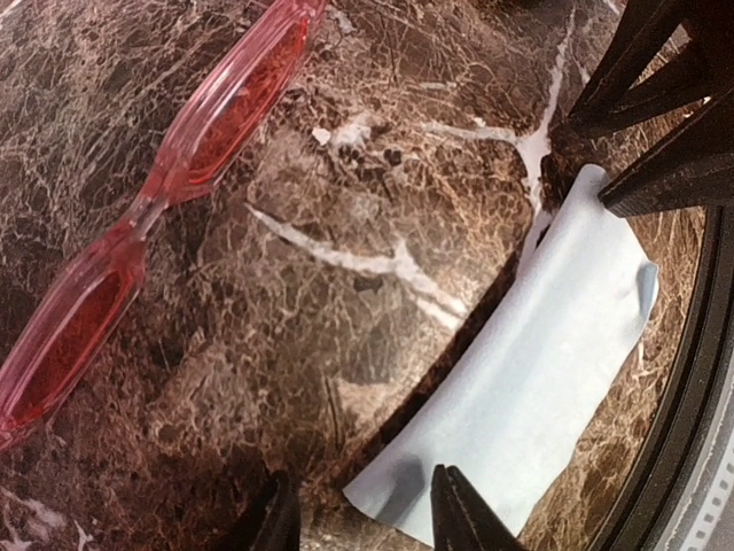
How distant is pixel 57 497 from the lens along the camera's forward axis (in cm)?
8.8

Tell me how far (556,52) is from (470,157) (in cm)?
7.8

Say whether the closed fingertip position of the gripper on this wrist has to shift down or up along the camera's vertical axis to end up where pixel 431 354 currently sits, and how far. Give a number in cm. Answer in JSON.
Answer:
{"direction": "up", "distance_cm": 3.1}

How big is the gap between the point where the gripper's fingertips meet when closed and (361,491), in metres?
0.011

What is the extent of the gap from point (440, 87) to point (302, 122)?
0.165ft

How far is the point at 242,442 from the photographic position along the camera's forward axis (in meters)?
0.102

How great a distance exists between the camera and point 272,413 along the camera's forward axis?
0.342ft

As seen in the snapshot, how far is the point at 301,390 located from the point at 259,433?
17mm

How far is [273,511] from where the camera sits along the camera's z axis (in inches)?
2.79

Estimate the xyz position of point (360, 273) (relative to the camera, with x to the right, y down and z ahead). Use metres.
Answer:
(0.001, -0.001, 0.113)

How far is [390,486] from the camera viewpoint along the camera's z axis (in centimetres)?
10.2

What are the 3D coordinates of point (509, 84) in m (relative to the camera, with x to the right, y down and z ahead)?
(0.058, -0.073, 0.129)

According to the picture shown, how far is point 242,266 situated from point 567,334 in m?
0.106

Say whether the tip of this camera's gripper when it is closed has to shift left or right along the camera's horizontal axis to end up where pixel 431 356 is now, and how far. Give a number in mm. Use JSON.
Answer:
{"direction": "right", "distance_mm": 20}

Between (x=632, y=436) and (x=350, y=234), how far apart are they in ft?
0.468

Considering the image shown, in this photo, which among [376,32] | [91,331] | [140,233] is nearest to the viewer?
[140,233]

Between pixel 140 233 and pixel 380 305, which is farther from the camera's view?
pixel 380 305

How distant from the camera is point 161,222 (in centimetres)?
10.3

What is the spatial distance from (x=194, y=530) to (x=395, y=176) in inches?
4.96

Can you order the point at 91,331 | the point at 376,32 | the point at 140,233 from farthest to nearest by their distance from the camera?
1. the point at 376,32
2. the point at 91,331
3. the point at 140,233

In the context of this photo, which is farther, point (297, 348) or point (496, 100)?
point (496, 100)

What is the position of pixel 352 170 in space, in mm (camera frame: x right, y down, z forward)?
(-1, -32, 115)

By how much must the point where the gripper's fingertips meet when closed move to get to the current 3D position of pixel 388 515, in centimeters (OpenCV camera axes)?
(0.7, 1.6, 0.8)

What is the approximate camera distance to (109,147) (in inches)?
3.98

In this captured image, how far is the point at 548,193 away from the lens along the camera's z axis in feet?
0.419

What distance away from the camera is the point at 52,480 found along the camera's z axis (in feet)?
0.288

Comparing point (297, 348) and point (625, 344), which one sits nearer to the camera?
point (297, 348)
